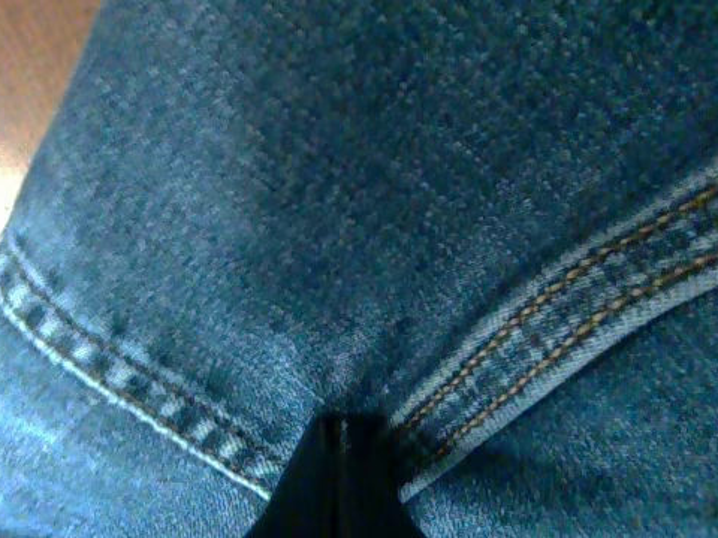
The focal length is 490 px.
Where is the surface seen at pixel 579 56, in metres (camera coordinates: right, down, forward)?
(0.029, -0.028, 0.065)

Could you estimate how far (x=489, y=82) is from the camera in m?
0.068

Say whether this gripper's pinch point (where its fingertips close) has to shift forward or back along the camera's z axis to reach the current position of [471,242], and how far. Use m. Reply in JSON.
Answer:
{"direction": "back", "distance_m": 0.017}

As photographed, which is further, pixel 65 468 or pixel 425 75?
pixel 65 468

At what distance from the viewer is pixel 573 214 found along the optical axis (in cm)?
7.4

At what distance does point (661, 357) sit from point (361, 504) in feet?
0.169

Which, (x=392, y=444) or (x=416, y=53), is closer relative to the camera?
(x=416, y=53)

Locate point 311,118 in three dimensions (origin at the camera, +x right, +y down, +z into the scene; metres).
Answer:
(-0.007, -0.023, 0.073)

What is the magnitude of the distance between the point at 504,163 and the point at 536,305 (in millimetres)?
23

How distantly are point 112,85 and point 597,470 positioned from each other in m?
0.101

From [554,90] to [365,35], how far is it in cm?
2.7

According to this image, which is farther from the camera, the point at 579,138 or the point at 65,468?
the point at 65,468

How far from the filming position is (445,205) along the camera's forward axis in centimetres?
7.7

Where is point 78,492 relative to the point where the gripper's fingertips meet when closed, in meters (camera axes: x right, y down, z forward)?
(-0.053, 0.012, 0.002)

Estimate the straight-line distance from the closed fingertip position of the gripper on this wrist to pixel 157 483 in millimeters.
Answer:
37

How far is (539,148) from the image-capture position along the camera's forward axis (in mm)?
71

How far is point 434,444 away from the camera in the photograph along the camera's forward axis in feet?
0.280

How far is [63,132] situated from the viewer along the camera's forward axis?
7.8cm

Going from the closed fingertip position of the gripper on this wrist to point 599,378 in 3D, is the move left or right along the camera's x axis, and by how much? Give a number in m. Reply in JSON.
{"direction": "right", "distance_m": 0.043}

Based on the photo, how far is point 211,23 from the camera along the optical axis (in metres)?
0.069

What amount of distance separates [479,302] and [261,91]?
48 millimetres

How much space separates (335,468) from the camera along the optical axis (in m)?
0.072

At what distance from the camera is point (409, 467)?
0.289 ft

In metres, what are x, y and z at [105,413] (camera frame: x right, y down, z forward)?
(-0.049, 0.028, 0.091)

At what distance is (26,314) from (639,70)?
4.18 inches
